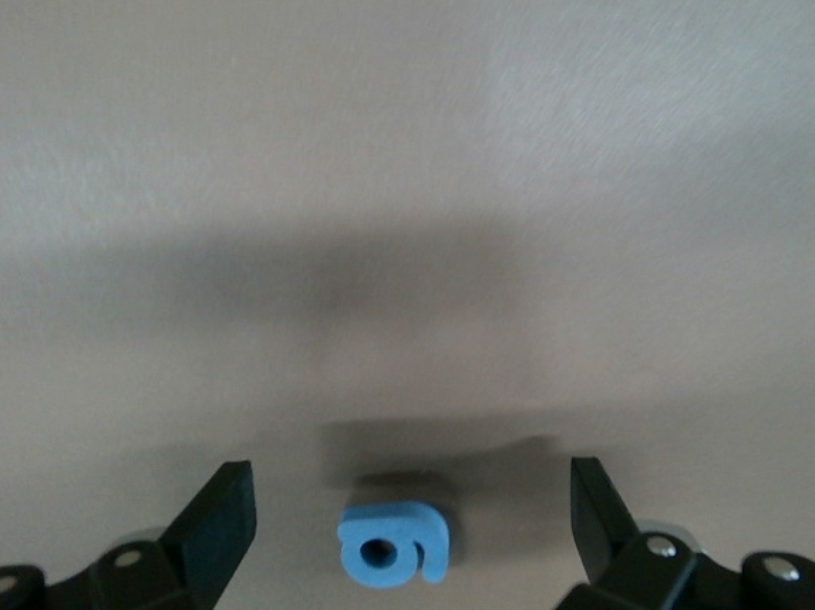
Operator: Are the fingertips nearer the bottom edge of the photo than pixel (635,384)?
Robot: Yes.
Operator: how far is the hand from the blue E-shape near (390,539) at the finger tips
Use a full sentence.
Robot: The separation between the fingertips and the blue E-shape near (390,539) measures 2.0cm.
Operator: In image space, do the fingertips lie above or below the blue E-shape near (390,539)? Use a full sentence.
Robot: The fingertips appear above the blue E-shape near (390,539) in the shot.
